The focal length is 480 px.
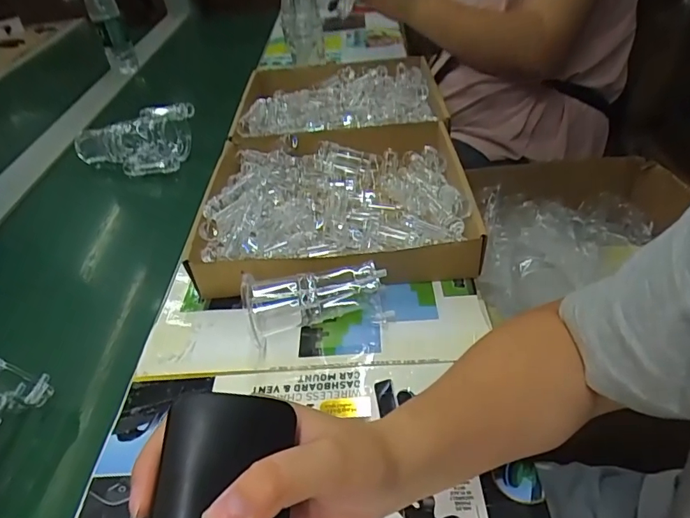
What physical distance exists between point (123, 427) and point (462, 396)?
0.289 metres

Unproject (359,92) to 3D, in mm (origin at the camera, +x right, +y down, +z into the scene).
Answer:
(25, -293, 846)

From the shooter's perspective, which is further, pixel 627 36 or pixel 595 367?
pixel 627 36

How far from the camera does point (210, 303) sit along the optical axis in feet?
1.682

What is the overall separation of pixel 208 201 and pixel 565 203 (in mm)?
609

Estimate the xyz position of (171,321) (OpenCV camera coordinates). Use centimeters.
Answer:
(-17.7, 6.4, 49.1)

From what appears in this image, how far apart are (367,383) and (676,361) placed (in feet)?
0.748

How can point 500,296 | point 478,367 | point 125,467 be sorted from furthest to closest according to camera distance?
point 500,296 > point 125,467 > point 478,367

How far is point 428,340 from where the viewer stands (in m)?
0.449

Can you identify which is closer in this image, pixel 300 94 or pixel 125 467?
pixel 125 467

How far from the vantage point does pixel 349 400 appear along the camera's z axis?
41.0 centimetres

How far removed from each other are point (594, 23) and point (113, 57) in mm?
1041

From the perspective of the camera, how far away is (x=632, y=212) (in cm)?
80.0

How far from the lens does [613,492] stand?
0.456m

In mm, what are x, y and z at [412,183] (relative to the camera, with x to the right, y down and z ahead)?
(86, -96, 611)

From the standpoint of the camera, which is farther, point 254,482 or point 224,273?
point 224,273

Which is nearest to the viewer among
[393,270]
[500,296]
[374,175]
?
[393,270]

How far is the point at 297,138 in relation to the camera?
680 mm

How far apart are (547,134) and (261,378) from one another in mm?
719

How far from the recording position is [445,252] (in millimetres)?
477

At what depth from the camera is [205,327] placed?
1.582ft

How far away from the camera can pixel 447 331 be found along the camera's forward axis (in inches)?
18.03

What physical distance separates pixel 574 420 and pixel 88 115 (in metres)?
1.308
